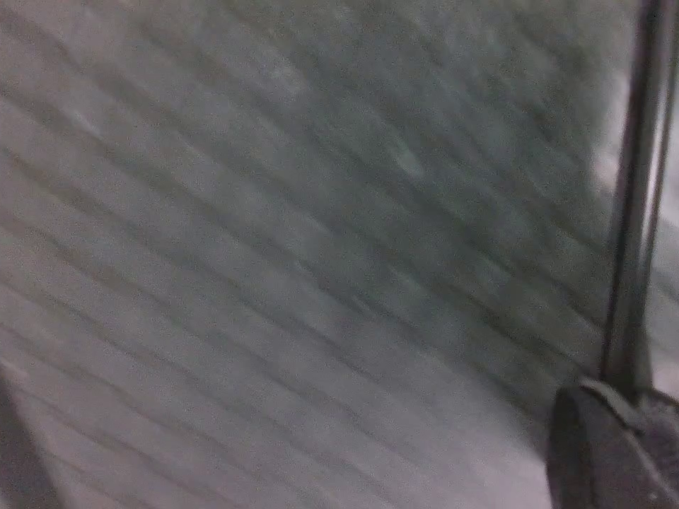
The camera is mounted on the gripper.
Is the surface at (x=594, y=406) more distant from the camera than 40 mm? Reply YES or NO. YES
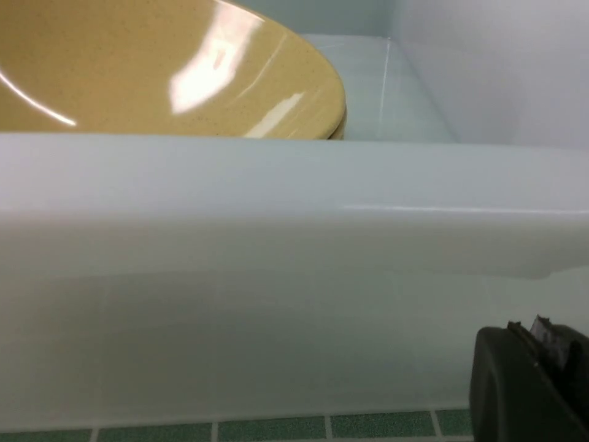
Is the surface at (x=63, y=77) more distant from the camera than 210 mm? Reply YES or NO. YES
